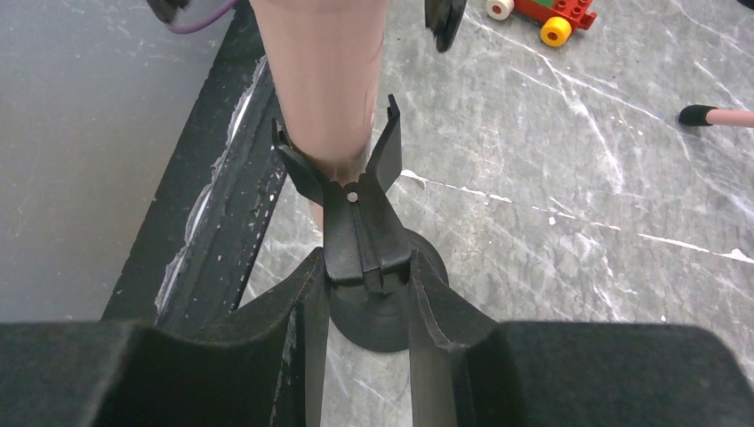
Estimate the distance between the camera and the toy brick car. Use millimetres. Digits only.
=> 378
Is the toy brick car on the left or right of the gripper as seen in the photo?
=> right
